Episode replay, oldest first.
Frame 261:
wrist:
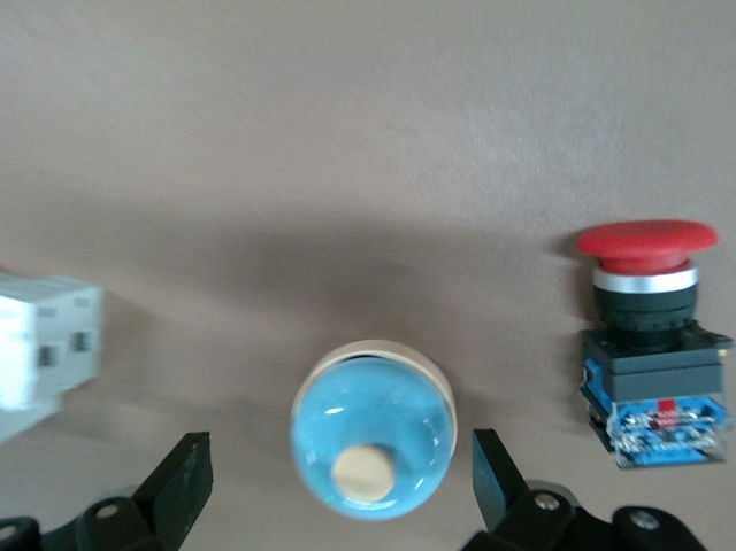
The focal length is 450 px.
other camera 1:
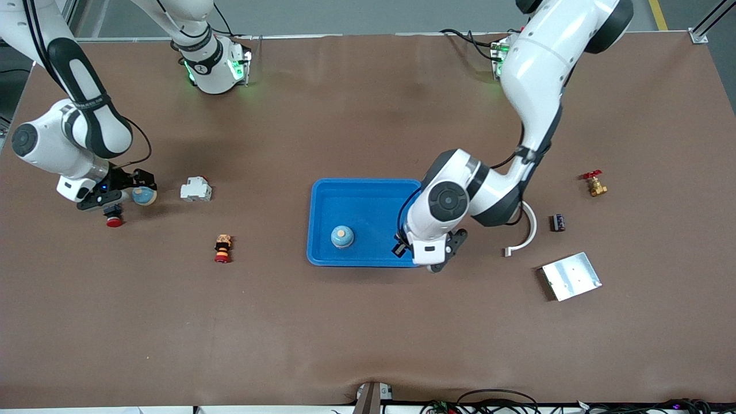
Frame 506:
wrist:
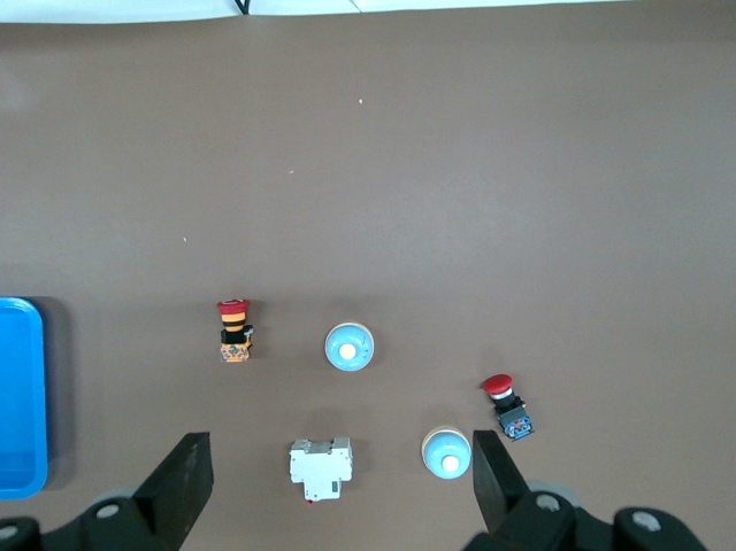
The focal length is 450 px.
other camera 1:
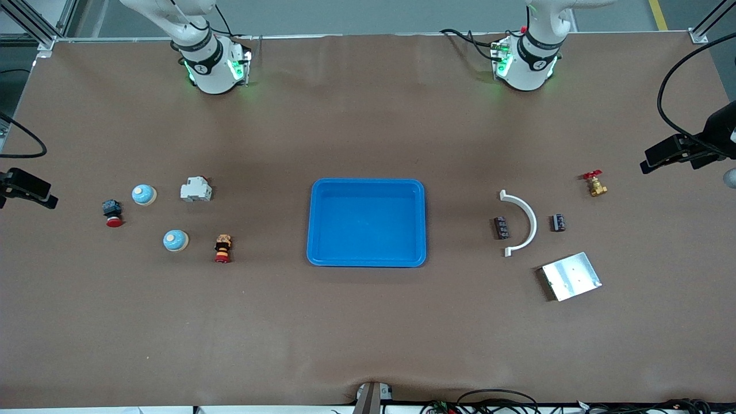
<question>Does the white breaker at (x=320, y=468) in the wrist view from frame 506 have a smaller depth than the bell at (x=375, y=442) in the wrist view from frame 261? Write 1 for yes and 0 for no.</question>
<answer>0</answer>
